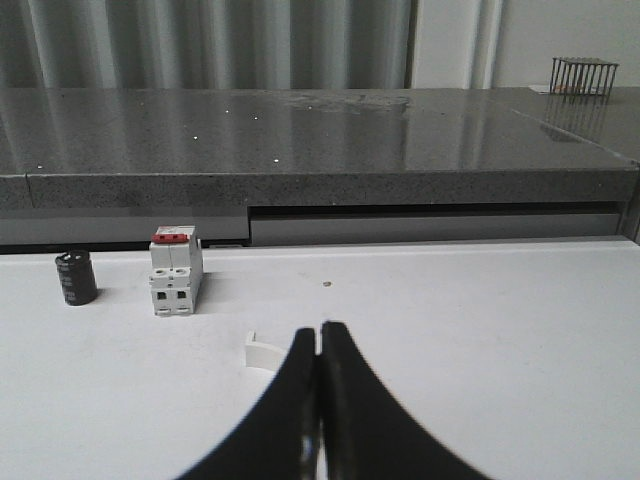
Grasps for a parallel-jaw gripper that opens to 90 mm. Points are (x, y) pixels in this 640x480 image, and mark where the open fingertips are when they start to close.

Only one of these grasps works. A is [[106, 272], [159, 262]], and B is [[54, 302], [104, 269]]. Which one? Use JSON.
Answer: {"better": "B", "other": "misses"}

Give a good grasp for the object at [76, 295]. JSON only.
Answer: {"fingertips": [[49, 290], [107, 277]]}

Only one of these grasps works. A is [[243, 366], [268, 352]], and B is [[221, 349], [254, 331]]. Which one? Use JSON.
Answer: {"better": "A", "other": "misses"}

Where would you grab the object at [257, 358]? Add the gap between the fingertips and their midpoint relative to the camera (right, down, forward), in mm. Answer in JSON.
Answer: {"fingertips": [[238, 344], [287, 373]], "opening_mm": 56, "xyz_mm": [-44, 105, 400]}

